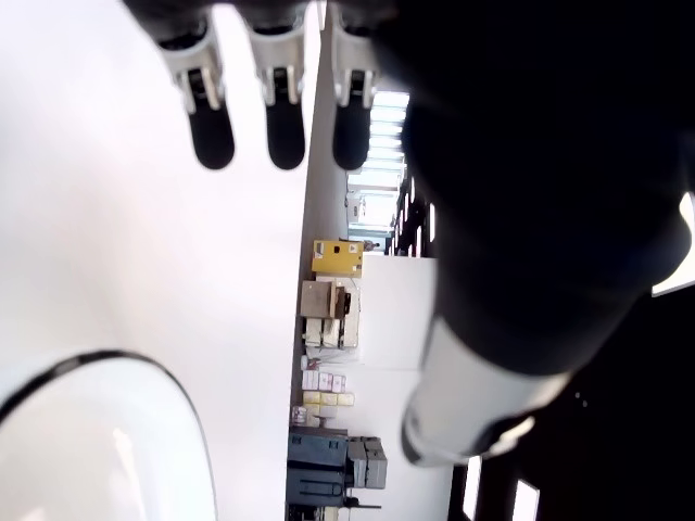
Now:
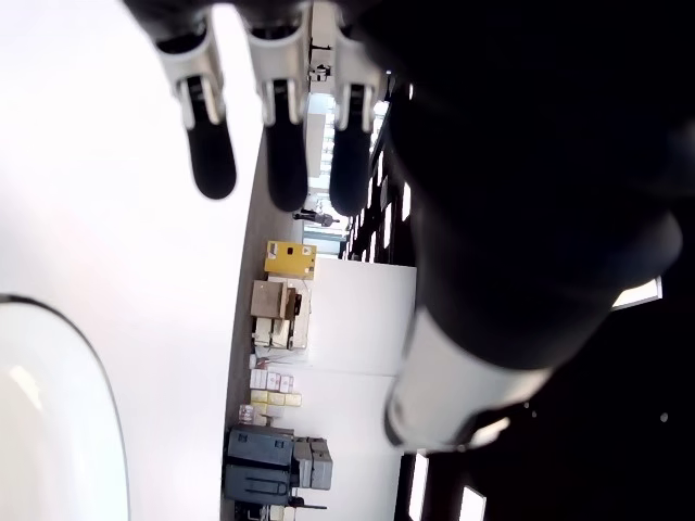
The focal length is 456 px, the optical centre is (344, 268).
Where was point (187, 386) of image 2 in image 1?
[254, 397]
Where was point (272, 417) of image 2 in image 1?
[325, 418]
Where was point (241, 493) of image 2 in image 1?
[296, 495]
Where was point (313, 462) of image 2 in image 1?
[367, 462]
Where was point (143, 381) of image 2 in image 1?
[214, 396]
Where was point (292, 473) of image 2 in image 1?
[347, 474]
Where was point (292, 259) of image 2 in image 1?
[339, 258]
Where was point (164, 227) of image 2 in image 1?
[229, 231]
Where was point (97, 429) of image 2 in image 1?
[179, 460]
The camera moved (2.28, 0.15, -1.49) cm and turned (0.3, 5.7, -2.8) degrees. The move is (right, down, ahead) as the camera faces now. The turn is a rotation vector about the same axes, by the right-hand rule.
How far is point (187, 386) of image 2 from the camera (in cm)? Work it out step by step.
Match in image 1: (254, 397)
Lens distortion: too large to triangulate
Depth ≈ 39.6 cm
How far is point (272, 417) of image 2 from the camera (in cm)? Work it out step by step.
Match in image 1: (325, 418)
Lens distortion: too large to triangulate
Depth ≈ 368.3 cm
